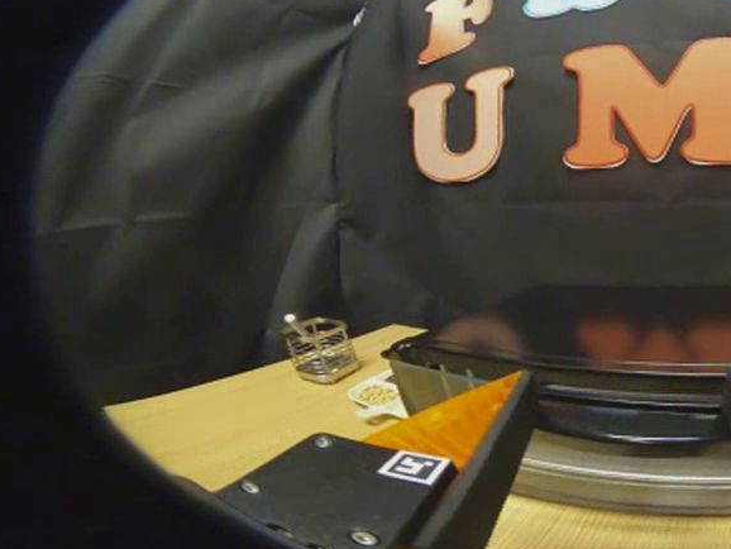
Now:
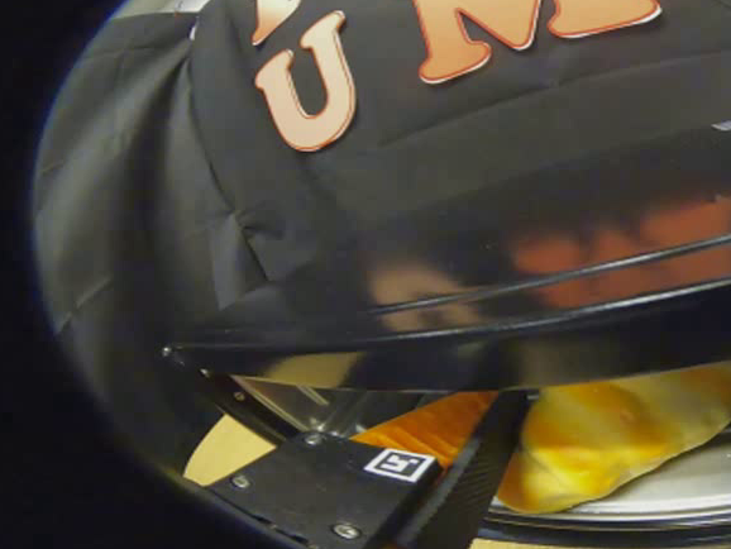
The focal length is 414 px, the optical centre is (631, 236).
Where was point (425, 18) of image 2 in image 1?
[584, 106]
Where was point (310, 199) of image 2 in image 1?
[412, 217]
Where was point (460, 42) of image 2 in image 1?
[606, 139]
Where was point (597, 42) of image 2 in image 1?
[714, 171]
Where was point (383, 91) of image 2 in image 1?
[525, 157]
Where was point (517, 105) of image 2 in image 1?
[634, 205]
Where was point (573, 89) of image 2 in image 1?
[683, 205]
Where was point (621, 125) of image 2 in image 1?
[711, 244]
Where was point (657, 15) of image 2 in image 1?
out of view
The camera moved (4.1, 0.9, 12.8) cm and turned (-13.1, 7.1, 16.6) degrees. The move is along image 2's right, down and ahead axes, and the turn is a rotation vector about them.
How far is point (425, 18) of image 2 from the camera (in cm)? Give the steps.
Match in image 1: (584, 106)
Lens distortion: too large to triangulate
Depth by eye: about 48.7 cm
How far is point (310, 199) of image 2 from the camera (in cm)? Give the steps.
Match in image 1: (412, 217)
Lens distortion: too large to triangulate
Depth by eye: about 62.0 cm
